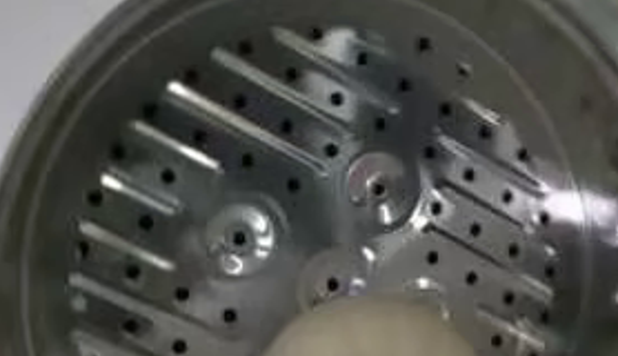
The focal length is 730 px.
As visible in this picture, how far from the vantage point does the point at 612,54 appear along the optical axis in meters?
0.305

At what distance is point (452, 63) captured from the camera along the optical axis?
35.6 cm

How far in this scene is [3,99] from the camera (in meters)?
0.453

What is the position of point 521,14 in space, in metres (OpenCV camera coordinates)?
(0.093, -0.071, 0.320)

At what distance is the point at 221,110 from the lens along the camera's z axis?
0.336 m

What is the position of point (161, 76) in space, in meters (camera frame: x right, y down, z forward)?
(-0.065, -0.044, 0.326)

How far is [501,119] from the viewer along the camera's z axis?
359mm

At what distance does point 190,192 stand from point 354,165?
0.256ft

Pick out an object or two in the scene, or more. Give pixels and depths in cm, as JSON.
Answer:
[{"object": "perforated tray", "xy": [290, 150], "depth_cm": 34.2}]

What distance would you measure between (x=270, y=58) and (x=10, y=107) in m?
0.199

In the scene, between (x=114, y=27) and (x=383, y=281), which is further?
(x=383, y=281)

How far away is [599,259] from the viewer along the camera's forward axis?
359 mm

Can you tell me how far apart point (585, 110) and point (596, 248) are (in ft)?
0.235

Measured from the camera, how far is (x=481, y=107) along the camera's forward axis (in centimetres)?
35.8

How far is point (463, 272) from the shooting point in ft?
1.179

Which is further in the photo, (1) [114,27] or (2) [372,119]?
(2) [372,119]

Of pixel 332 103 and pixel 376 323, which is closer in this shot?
pixel 376 323

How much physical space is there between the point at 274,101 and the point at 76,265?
0.377ft
